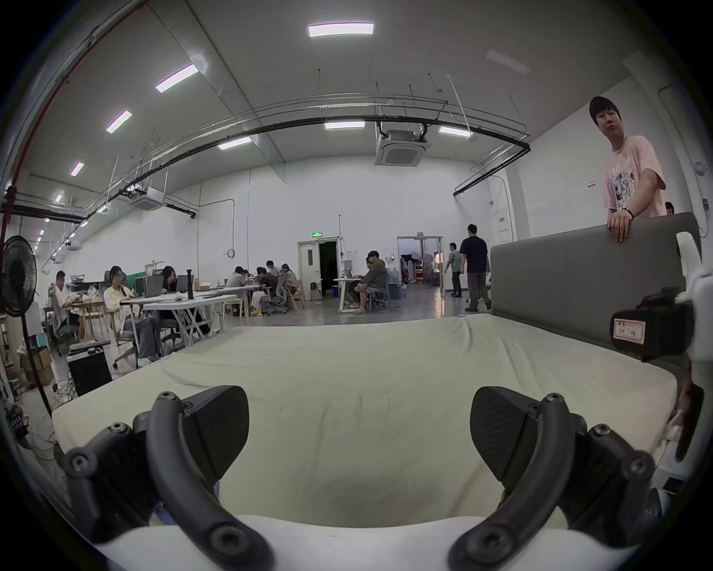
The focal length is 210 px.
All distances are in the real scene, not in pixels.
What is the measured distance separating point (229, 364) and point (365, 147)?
7.82 m

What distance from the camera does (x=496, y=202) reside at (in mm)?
6735

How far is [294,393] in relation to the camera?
1.848 ft

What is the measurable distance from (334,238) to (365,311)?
135.21 inches

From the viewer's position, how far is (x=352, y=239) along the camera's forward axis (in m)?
7.16

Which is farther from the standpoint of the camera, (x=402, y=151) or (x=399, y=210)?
(x=399, y=210)

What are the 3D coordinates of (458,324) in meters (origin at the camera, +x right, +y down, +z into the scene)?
(0.630, 0.240, 1.206)

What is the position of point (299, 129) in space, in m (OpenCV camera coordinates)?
(-1.748, -4.761, 5.152)

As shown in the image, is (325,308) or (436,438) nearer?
(436,438)

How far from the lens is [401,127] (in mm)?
5066

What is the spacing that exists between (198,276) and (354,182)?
7.10 meters

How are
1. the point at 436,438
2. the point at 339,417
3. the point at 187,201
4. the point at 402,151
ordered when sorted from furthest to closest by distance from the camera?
1. the point at 187,201
2. the point at 402,151
3. the point at 339,417
4. the point at 436,438

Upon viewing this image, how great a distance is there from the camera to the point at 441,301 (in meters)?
5.48

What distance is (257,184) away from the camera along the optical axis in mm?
6925

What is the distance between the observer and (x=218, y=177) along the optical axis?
6790 mm

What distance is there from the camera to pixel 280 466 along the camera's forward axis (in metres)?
0.28

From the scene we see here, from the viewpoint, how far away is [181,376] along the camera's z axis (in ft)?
1.85

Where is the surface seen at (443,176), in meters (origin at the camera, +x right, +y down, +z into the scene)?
(3.327, -4.234, 7.045)

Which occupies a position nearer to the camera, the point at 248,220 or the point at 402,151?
the point at 402,151

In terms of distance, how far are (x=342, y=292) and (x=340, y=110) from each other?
4758mm

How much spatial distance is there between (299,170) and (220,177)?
3.46 m

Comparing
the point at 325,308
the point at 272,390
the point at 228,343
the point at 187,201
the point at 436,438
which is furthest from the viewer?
the point at 187,201

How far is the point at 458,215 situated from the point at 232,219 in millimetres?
8577
